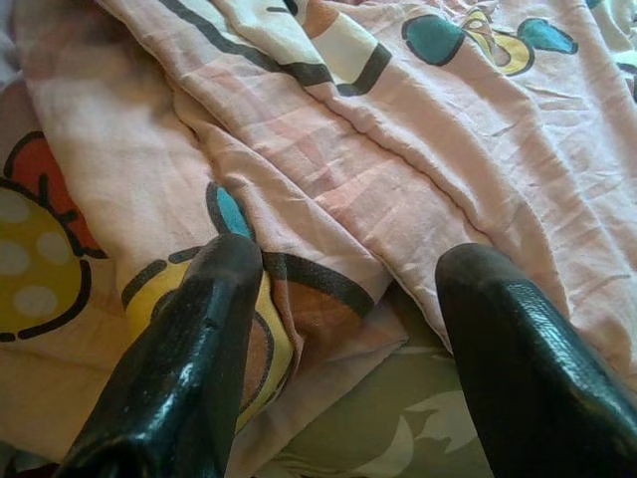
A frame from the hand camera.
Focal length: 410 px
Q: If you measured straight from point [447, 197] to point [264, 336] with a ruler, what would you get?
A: roughly 0.110 m
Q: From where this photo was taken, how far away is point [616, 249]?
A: roughly 0.223 m
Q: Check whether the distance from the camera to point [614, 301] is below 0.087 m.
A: no
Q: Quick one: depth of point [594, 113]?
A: roughly 0.285 m
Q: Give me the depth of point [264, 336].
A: roughly 0.142 m
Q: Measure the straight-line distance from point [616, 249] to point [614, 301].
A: roughly 0.034 m
